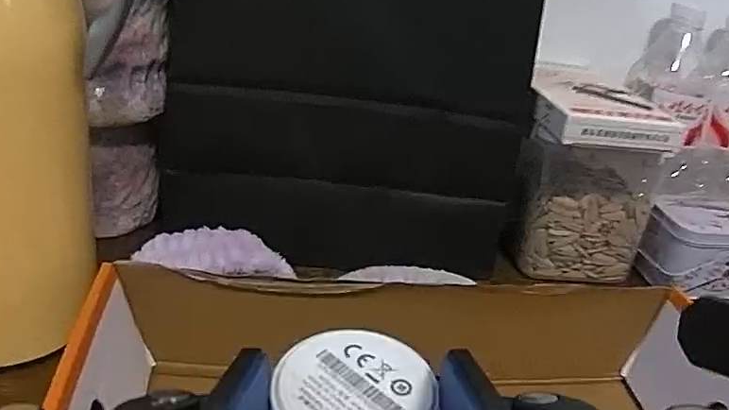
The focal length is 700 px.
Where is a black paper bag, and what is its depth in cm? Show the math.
Position in the image: (364, 47)
Opposite edges: (169, 19), (533, 66)
Apparent size = √((533 − 169)² + (66 − 19)²) = 367 px
True size ≈ 25.1 cm
Depth = focal length × true size ÷ apparent size = 700 × 25.1 ÷ 367 = 47.9 cm
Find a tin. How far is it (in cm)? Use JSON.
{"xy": [704, 247], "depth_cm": 51.0}
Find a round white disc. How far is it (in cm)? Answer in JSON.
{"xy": [352, 408], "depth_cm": 13.5}
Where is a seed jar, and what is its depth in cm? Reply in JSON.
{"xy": [586, 217], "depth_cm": 51.0}
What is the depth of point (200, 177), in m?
0.50
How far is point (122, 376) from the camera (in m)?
0.32
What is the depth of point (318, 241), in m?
0.52
